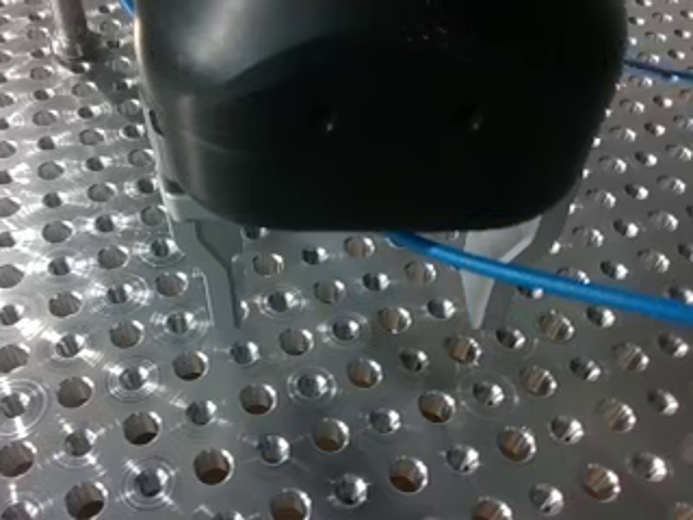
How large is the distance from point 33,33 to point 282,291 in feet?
0.54

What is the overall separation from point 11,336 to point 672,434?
0.558 ft

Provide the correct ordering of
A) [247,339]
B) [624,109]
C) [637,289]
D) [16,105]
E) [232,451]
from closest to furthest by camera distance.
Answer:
[232,451] → [247,339] → [637,289] → [16,105] → [624,109]

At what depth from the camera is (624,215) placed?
22.0 cm

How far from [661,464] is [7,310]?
17.1 cm

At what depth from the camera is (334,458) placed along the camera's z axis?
15.5 centimetres

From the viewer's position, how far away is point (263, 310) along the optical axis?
181 millimetres

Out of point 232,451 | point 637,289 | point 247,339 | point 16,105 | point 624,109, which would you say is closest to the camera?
point 232,451

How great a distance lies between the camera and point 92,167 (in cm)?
21.5

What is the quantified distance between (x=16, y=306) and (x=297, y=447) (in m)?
0.09

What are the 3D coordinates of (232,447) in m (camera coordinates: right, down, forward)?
(-0.027, 0.044, 0.154)

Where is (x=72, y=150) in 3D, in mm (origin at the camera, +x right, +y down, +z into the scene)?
(-92, -37, 218)

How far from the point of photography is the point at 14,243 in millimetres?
189

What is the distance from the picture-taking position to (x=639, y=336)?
0.19 meters

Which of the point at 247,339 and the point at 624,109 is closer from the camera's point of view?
the point at 247,339

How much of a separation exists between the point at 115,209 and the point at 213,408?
3.03 inches

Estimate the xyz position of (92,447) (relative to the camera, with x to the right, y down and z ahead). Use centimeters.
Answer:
(-6.0, 4.4, 15.0)

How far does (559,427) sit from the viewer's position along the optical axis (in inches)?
6.65

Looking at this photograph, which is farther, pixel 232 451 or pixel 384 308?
pixel 384 308

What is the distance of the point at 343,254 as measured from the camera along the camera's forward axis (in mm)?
198

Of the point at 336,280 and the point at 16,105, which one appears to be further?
the point at 16,105

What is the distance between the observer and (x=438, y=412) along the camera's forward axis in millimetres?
170

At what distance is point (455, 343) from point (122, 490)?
0.307ft
